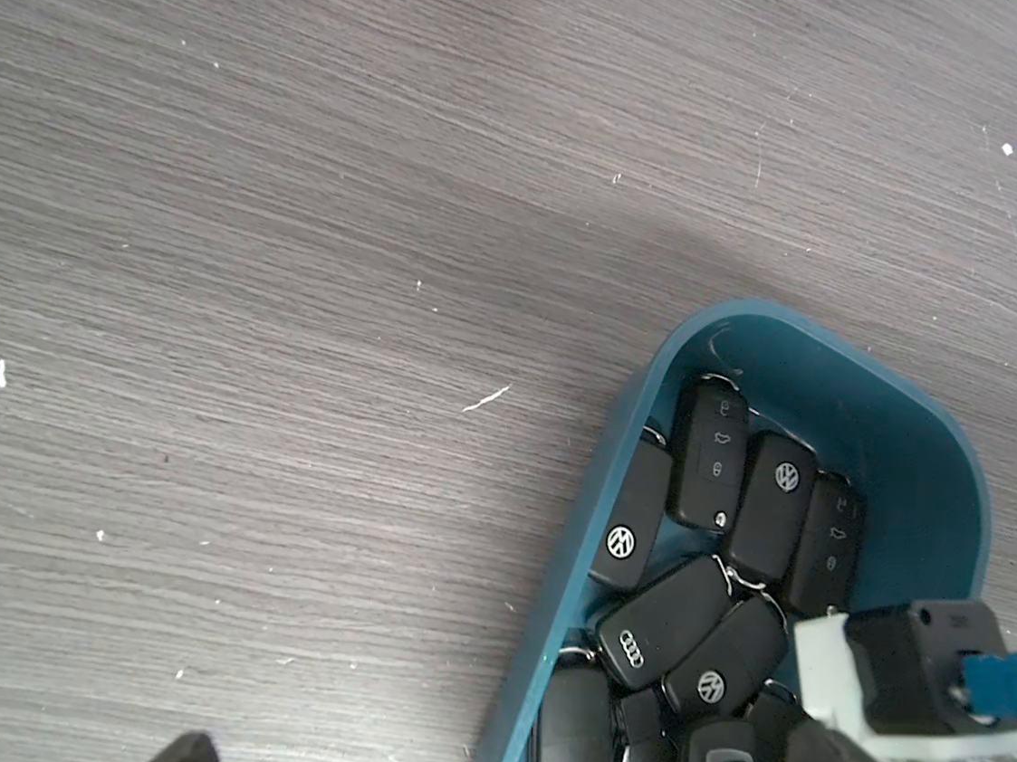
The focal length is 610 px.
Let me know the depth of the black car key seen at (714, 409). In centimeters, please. Roughly 27.5 centimeters.
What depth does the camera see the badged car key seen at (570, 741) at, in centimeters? I'd say 24.4 centimeters.
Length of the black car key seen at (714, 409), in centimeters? Somewhere around 6.5 centimeters.
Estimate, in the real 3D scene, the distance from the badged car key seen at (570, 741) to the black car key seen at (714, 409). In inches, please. Looks like 5.8 inches.
